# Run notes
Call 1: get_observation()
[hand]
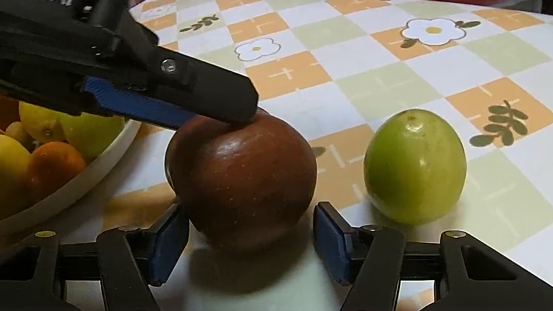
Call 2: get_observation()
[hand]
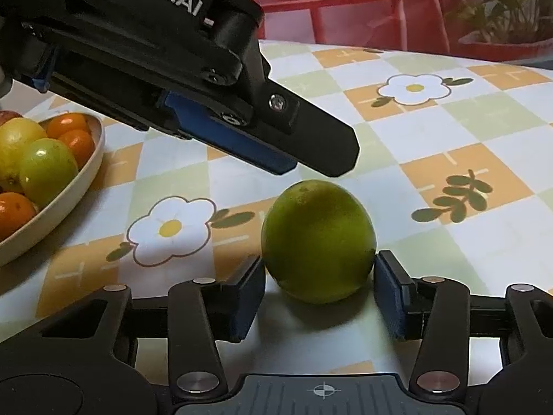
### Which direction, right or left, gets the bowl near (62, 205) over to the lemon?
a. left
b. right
b

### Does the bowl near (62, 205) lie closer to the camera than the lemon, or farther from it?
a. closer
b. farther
b

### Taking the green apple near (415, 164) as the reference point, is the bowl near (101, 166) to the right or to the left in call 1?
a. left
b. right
a

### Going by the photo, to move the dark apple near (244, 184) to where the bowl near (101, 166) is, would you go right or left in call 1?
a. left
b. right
a

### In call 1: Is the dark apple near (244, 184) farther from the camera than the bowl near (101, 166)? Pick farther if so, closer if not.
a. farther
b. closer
b

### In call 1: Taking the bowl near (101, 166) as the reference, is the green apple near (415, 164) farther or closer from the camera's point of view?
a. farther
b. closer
b

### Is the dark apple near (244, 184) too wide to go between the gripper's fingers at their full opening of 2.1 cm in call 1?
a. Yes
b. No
a

